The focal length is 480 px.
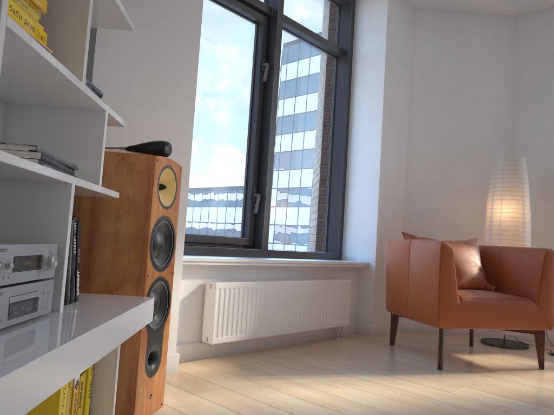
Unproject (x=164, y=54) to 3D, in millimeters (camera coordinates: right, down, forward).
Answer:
(-584, -796, 2498)

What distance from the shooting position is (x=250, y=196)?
353 cm

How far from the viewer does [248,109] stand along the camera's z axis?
3.58 meters

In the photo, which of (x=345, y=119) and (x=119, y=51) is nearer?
(x=119, y=51)

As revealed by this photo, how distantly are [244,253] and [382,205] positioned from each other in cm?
138

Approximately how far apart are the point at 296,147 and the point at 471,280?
1.69 m

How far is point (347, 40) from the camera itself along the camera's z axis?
14.3 feet

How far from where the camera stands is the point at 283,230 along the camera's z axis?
386cm

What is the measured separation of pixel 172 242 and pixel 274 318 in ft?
4.61

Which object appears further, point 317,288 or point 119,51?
point 317,288

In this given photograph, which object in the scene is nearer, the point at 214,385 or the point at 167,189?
the point at 167,189

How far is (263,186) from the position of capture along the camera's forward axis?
11.7ft

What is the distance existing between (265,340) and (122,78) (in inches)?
74.8

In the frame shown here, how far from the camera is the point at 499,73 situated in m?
4.49

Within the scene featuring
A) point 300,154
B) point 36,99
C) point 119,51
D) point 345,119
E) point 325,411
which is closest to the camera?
point 36,99

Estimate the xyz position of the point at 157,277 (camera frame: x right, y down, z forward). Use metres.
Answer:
(-0.46, 0.27, 1.84)

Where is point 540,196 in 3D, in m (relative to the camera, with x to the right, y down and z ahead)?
(2.33, -0.10, 4.25)

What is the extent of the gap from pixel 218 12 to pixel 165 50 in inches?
41.1

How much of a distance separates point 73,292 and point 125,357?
17.4 inches

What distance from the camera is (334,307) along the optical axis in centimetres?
364

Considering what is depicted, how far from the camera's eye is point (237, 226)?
11.4 ft

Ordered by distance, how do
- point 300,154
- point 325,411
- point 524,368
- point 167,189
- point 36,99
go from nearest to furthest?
point 36,99 → point 167,189 → point 325,411 → point 524,368 → point 300,154

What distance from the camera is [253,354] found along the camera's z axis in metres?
3.03
